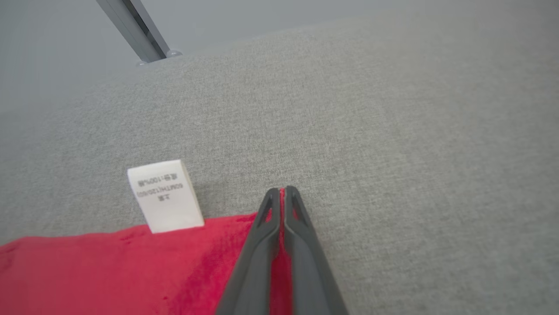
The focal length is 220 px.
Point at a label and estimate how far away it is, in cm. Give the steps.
Pixel: (160, 180)
Edges: (140, 205), (193, 188)
Apparent span = sqrt((193 - 140)^2 + (205 - 188)^2) = 56 px
Real span ≈ 2.4 cm
Depth = focal length * real span / apparent span = 220 * 2.4 / 56 = 9.4 cm
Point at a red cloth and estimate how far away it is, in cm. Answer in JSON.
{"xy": [129, 271], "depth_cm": 9.5}
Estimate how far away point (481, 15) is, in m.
0.16
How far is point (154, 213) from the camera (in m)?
0.09
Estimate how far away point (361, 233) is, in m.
0.09
